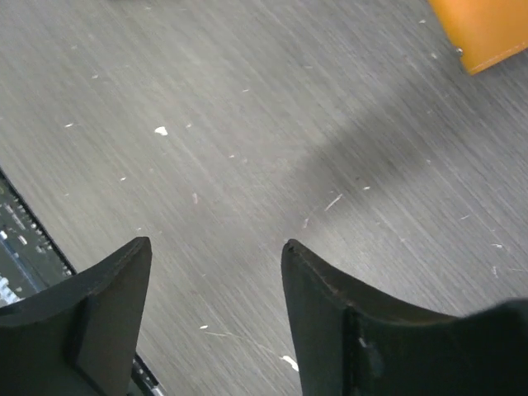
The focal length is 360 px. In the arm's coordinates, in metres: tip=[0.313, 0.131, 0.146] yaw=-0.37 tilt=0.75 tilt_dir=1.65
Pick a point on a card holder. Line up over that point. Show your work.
Card holder: pixel (493, 28)
Going straight down, the gripper lands at: (284, 191)
Error right in the picture ~ 0.115 m
Error up in the picture ~ 0.100 m
Picture right, in the arm's axes = (cos(yaw), sin(yaw)) = (cos(-0.37), sin(-0.37)) = (0.932, -0.362)
Picture up, in the arm's axes = (-sin(yaw), cos(yaw)) = (0.362, 0.932)
Move = error right * picture right + error up * picture up = 0.115 * (0.932, -0.362) + 0.100 * (0.362, 0.932) = (0.143, 0.052) m
Target = tip + move = (0.313, 0.131) + (0.143, 0.052) = (0.456, 0.183) m
Length of the move = sqrt(0.143**2 + 0.052**2) = 0.152 m
Lined up before moving (within 0.02 m)? 0.152 >= 0.02, so no
